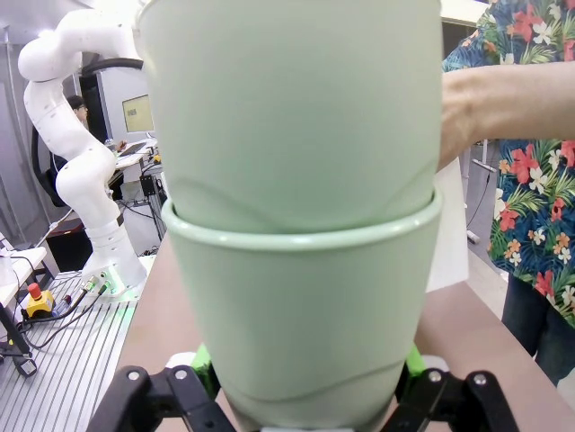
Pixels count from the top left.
Of the spot at pixel column 473, row 268 and the spot at pixel column 266, row 304, the more remote from the camera is the spot at pixel column 473, row 268.
Measured from the camera, the spot at pixel column 20, row 229 is one hundred twenty inches away.
The real-world distance between the spot at pixel column 473, row 268 and the spot at pixel column 192, row 22 is approximately ninety inches.
Of the spot at pixel column 192, row 22 and the spot at pixel column 139, row 119, the camera is farther from the spot at pixel column 139, row 119.
The distance from the camera to the spot at pixel column 422, row 68 is two inches.
